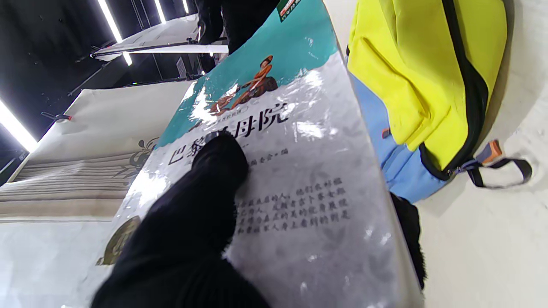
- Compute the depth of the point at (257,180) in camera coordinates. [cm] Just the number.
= 9.8
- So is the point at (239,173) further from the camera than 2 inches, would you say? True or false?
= true
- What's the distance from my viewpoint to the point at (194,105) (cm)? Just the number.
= 18.2
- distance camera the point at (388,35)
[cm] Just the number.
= 36.2
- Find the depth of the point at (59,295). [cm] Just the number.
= 51.4
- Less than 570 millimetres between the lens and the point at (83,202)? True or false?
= false
